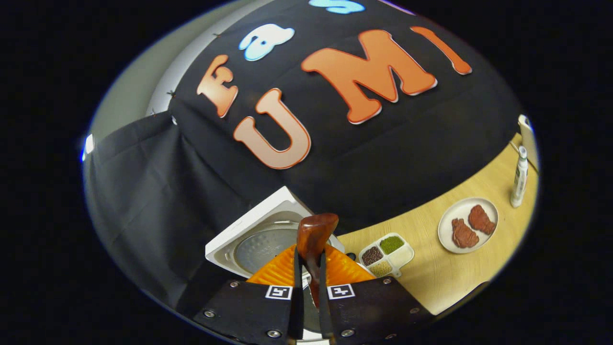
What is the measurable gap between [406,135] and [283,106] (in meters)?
0.459

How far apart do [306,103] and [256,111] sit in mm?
216

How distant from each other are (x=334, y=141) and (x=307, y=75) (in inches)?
11.42

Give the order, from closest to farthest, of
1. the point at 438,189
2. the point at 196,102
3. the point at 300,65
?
the point at 300,65 → the point at 438,189 → the point at 196,102

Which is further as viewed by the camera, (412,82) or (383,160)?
(383,160)

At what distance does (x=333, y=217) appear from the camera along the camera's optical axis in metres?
0.104

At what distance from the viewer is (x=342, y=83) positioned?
1.335ft

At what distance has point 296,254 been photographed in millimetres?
111

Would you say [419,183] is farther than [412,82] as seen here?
Yes

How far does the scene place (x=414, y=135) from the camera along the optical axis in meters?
0.424

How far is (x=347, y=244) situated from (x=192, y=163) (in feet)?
3.430

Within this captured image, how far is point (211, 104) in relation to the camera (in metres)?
0.600

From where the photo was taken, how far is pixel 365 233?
0.567 m

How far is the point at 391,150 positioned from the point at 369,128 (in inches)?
4.67

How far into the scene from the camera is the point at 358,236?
576 millimetres

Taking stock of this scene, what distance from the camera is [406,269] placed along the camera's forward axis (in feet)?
0.965

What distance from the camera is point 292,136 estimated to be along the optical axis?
575 millimetres

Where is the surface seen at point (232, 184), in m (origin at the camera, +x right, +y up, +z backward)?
(-0.468, -0.063, -0.865)

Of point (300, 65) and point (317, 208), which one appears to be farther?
point (317, 208)

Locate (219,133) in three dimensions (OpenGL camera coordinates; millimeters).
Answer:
(-474, 248, -690)

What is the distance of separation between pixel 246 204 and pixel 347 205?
0.644 metres

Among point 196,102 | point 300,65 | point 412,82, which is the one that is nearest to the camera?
point 412,82

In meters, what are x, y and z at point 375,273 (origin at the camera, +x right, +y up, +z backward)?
(0.207, -0.345, -0.348)
